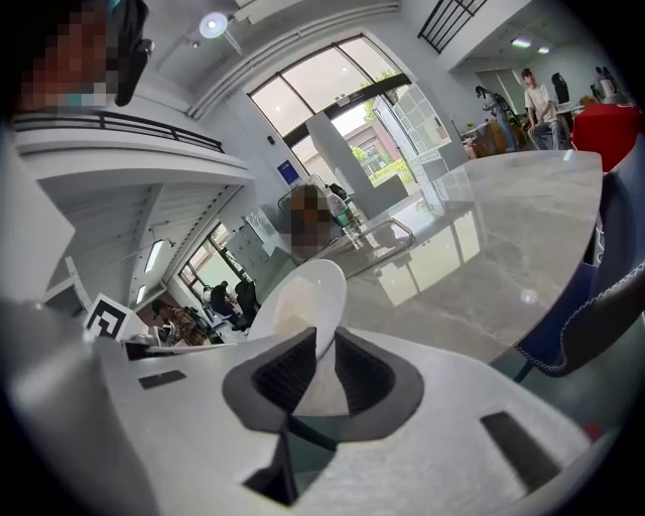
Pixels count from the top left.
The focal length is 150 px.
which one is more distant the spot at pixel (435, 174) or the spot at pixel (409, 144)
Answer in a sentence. I think the spot at pixel (409, 144).
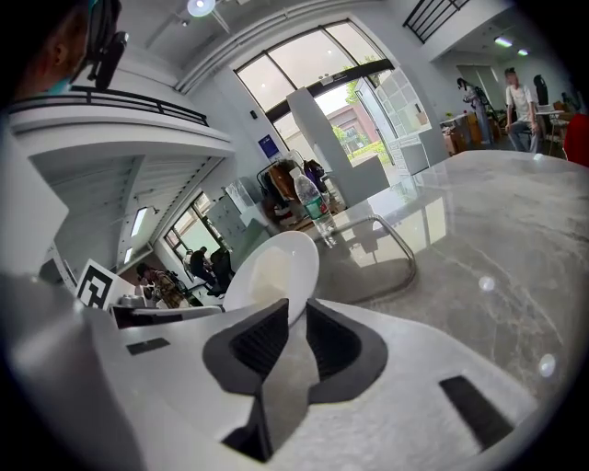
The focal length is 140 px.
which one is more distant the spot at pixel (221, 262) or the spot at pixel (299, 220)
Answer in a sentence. I think the spot at pixel (299, 220).
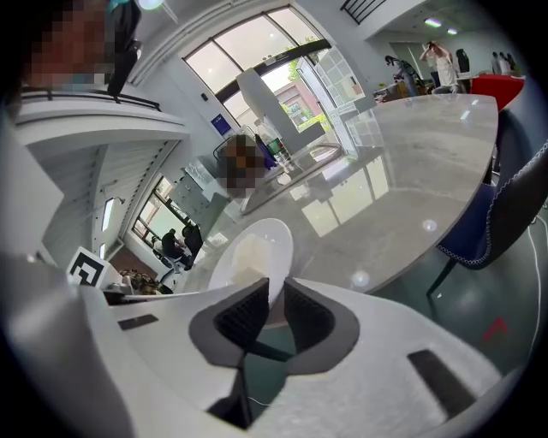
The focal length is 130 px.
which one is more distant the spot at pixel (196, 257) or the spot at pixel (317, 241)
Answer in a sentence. I think the spot at pixel (196, 257).
